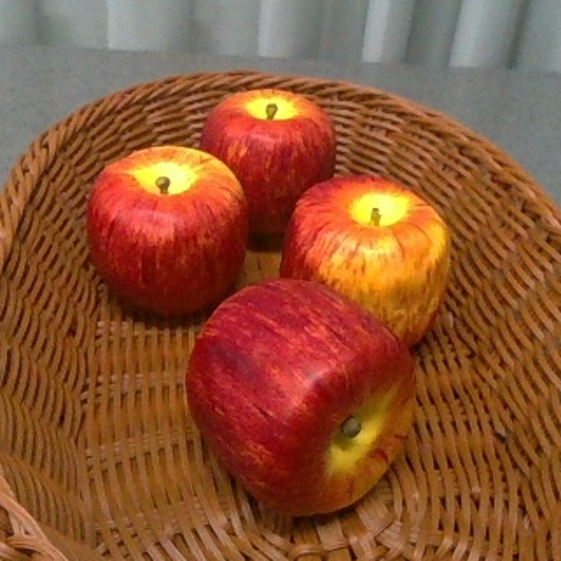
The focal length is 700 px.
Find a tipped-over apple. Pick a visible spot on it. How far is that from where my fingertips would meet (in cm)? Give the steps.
Where the fingertips would meet: at (264, 328), depth ≈ 10.2 cm
Tipped-over apple: at (299, 390), depth ≈ 19.7 cm
Ahead = object depth − fingertip depth = 19.7 − 10.2 = 9.5 cm
Right of the fingertips ≈ 1.8 cm
Down from the fingertips ≈ 3.8 cm
Distance = √(ahead² + right² + down²) = √(9.5² + 1.8² + 3.8²) = 10.4 cm
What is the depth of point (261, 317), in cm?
21.4
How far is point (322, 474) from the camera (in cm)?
20.7
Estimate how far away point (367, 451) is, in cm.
21.7
